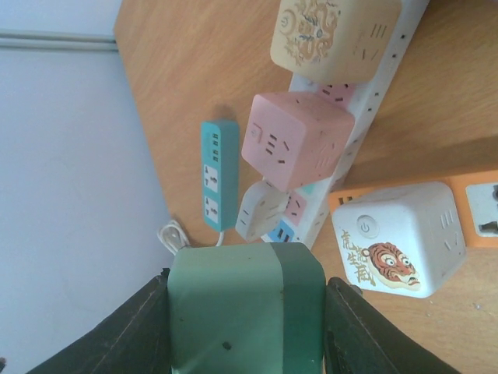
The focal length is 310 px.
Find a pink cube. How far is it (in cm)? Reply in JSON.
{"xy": [296, 140], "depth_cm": 21.4}
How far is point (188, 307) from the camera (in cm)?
8.5
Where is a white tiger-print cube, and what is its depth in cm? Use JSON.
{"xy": [397, 241], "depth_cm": 16.9}
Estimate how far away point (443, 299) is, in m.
0.247
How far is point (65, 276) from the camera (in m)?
0.581
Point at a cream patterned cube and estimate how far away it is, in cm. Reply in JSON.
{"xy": [334, 35], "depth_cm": 17.4}
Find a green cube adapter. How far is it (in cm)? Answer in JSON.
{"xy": [233, 312], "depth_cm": 8.5}
